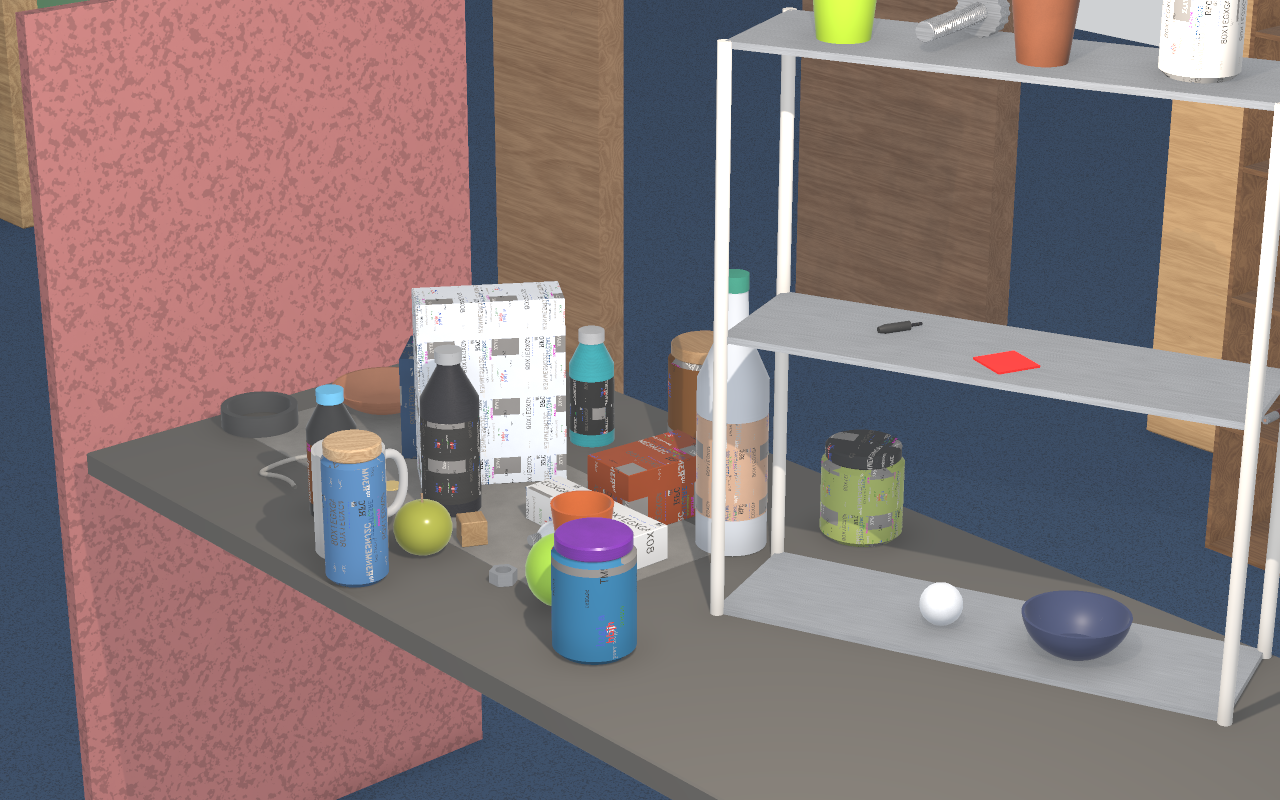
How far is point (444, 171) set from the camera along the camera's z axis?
3.238 meters

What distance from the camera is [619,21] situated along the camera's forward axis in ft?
13.443

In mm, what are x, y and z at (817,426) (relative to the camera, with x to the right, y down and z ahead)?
(327, 49, 4673)

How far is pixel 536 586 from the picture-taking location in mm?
2526

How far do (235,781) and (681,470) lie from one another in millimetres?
890

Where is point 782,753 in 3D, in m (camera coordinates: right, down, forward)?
(0.128, 0.318, 2.278)

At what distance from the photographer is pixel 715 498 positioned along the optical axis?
8.186 ft

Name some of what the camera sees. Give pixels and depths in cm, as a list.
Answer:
- bottle [450,435]: 273.0 cm

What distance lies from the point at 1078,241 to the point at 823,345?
3.427 m

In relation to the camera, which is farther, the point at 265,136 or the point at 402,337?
the point at 402,337

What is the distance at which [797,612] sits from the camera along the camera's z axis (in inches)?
99.69

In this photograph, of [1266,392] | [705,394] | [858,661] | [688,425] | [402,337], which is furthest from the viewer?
[402,337]

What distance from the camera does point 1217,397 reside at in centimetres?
228.8

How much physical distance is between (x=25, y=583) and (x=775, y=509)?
1.795 meters

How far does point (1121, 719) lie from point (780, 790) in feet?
1.139

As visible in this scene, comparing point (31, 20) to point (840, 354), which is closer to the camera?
point (840, 354)

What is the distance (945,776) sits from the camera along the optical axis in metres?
2.240

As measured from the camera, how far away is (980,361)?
2368mm
